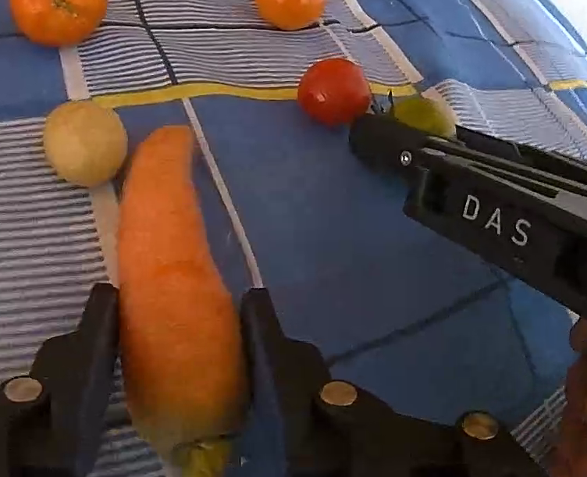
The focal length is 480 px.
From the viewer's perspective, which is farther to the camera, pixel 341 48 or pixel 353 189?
pixel 341 48

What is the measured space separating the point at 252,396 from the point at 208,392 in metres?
0.01

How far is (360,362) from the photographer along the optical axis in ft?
0.46

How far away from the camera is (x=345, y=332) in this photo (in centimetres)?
14.3

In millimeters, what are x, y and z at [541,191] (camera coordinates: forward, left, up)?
(107, -62, 9)

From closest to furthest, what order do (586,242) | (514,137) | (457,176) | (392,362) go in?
(586,242) → (457,176) → (392,362) → (514,137)

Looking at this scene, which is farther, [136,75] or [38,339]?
[136,75]

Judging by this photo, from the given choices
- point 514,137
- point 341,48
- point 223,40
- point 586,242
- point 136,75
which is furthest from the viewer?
point 514,137

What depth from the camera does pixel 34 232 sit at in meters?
0.12

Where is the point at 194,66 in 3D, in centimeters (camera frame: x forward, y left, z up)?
(18.2, 3.9, 6.9)

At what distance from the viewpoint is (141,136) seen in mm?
153

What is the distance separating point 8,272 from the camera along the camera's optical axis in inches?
4.40

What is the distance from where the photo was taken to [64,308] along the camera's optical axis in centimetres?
11.4

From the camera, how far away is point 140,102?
0.16 meters

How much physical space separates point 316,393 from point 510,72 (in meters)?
0.30

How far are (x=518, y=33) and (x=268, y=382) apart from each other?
399 mm

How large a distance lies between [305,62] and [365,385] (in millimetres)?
146

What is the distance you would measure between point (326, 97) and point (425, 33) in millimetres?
125

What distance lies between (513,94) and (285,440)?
0.29 meters

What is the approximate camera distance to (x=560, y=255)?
9.3 cm

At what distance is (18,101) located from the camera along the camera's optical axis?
0.14 m

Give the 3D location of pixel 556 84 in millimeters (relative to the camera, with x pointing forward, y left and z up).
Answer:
(337, -223, 112)

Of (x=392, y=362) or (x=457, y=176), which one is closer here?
(x=457, y=176)
